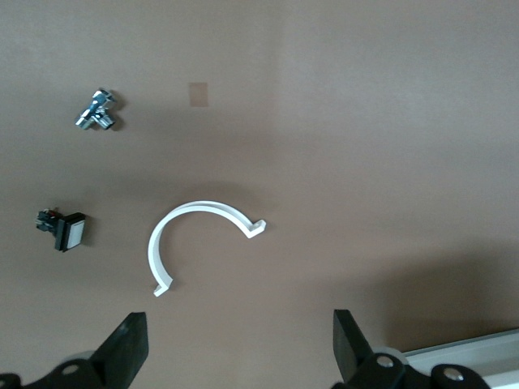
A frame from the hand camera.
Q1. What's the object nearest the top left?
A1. A shiny metal fitting

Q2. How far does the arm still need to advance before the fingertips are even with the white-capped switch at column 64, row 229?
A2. 0.261 m.

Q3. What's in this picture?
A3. A beige surface with a shiny metal fitting, a small black part with a white face and a curved white piece on it, with black gripper fingers at the bottom edge.

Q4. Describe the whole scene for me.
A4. Three small parts are spread out on a plain beige surface: a shiny metal fitting, a black piece with a white face, and a white arc-shaped piece. Two black gripper fingers poke in from the bottom edge. A pale, straight-edged object is partly visible in the bottom right corner, with a shadow next to it.

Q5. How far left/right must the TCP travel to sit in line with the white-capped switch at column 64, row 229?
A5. Left 0.260 m.

